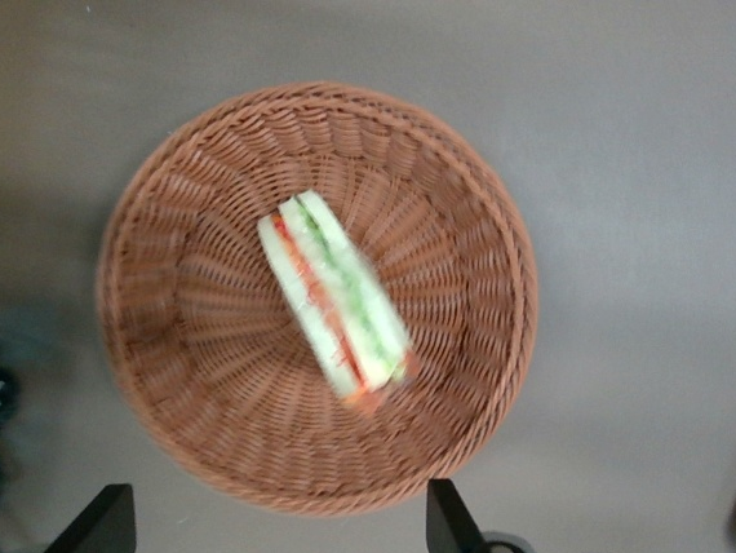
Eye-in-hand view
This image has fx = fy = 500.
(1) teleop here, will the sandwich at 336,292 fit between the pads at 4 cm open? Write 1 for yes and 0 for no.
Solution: 0
